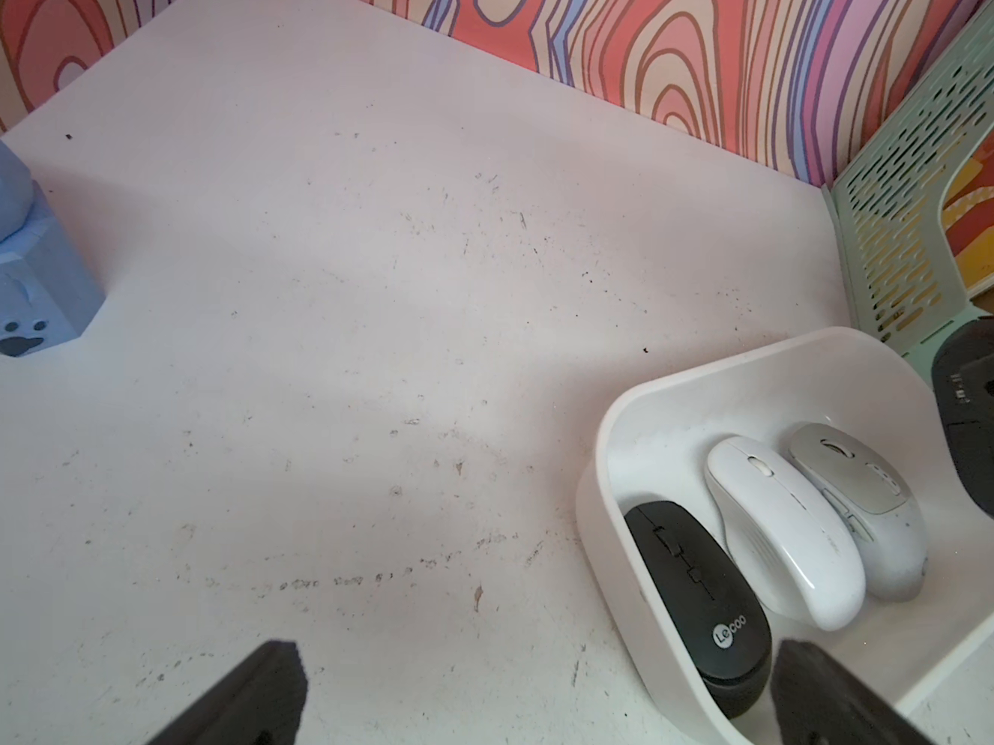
fingertips to the storage box at [733, 380] along approach axis (cm) = 20.4
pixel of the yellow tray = Yellow tray not visible
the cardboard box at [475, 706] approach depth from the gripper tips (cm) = Can't see any cardboard box
the pale grey mouse at [849, 480] distance (gripper tips) (cm) = 27.6
